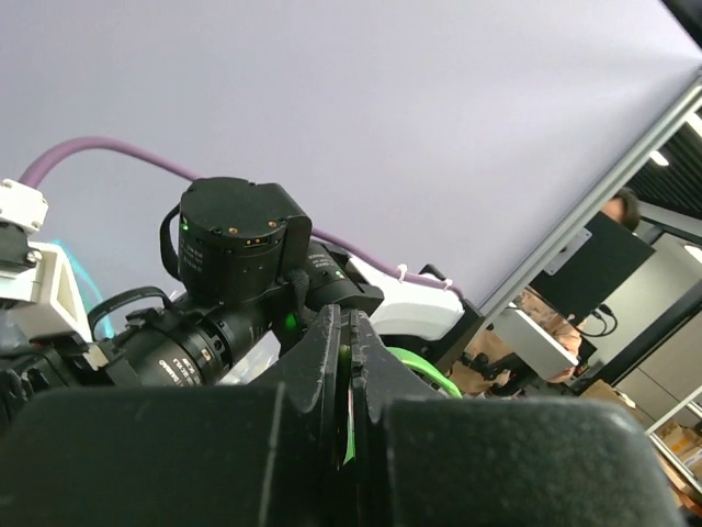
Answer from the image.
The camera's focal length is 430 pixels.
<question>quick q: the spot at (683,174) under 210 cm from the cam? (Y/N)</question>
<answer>N</answer>
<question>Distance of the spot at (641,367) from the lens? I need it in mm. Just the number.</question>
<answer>4127</answer>
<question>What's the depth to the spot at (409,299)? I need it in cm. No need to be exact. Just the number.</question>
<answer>39</answer>
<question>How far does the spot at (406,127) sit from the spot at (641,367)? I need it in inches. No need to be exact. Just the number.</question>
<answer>179</answer>
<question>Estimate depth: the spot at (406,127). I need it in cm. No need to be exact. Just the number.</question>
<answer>68</answer>
